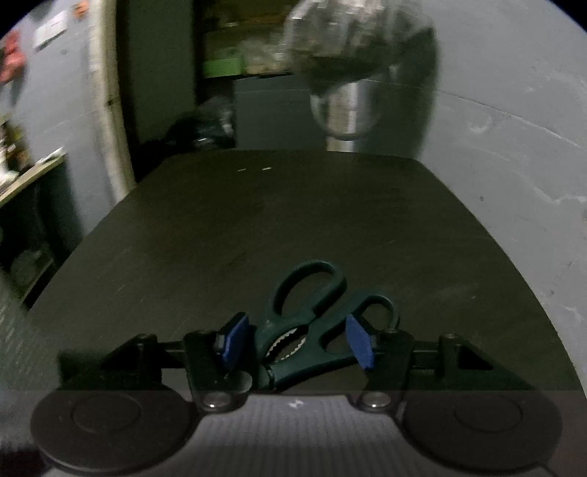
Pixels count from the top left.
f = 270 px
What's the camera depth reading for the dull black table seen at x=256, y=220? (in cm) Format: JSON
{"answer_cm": 26.2}
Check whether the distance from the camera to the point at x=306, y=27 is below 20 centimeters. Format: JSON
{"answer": false}
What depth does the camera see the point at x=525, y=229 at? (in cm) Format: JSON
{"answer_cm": 20.9}
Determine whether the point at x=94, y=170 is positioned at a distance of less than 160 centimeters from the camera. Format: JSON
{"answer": true}
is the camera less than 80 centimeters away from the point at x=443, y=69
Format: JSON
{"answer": true}
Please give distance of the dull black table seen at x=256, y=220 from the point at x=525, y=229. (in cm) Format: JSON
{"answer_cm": 28.2}
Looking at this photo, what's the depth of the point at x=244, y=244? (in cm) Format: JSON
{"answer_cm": 23.1}
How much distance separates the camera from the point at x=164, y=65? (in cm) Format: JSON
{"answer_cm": 139.1}
